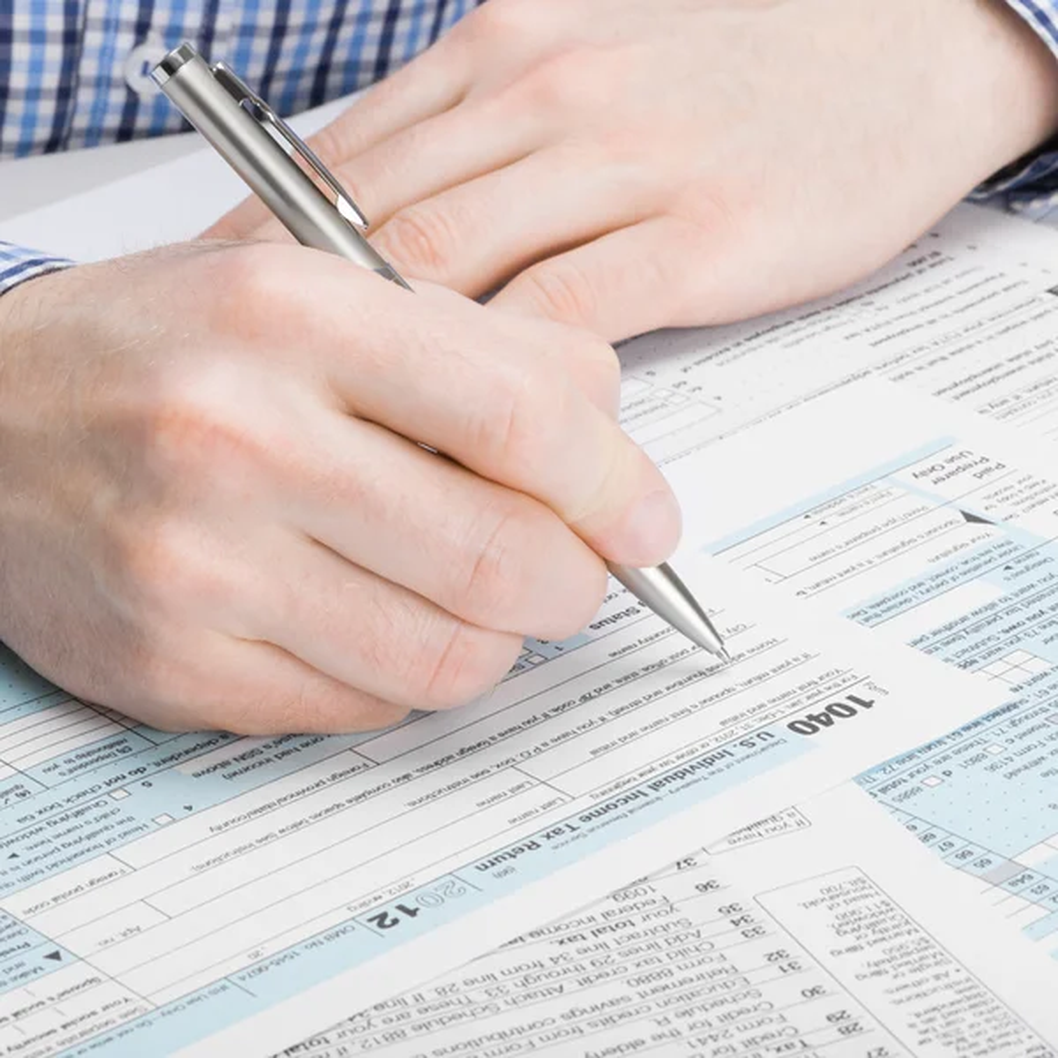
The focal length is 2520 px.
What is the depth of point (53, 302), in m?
0.413
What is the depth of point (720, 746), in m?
0.388
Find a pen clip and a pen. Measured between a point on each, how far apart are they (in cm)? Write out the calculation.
Pen clip: pixel (290, 141), depth ≈ 42.1 cm
Pen: pixel (348, 238), depth ≈ 40.9 cm
Difference across the image ≈ 2.1 cm
Depth difference = 42.1 - 40.9 = 1.2 cm
Distance = √(difference across the image² + depth difference²) = √(2.1² + 1.2²) = 2.4 cm
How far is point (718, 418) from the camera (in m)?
0.480
